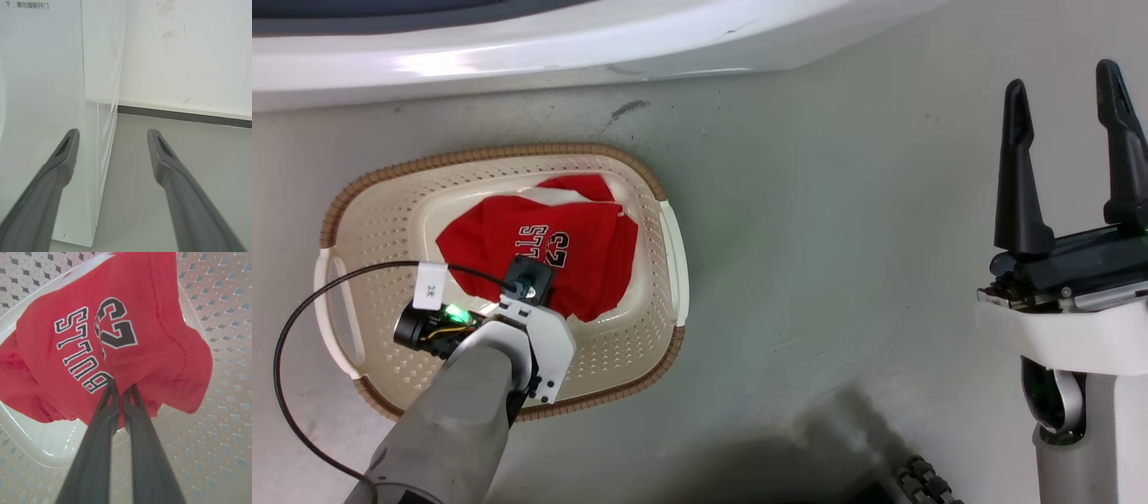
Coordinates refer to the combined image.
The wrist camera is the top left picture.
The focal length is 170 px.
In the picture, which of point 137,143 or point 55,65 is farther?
point 137,143

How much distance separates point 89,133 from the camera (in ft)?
0.641

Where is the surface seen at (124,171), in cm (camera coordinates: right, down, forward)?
(-0.7, 15.5, 59.6)

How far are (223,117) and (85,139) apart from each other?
2.617ft

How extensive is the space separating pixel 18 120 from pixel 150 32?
24.64 inches

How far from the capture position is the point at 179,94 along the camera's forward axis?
778 millimetres

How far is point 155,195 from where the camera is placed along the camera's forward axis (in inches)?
20.85

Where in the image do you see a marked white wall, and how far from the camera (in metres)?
(202, 52), 0.676 metres

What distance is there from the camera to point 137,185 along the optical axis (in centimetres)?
55.4

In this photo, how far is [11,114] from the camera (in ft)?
0.543

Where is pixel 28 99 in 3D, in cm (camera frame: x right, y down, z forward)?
(-9.2, -2.5, 15.4)

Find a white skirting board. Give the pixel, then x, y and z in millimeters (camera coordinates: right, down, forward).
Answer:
(188,110), at (279, -69, 806)

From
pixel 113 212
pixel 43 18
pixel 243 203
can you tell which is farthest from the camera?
pixel 243 203

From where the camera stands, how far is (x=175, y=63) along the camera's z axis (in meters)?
0.708

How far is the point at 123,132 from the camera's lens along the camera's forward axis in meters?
0.761

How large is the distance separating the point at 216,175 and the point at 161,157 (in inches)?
24.06

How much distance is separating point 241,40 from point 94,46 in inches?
27.33

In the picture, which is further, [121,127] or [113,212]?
[121,127]

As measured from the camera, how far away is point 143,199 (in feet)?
1.695
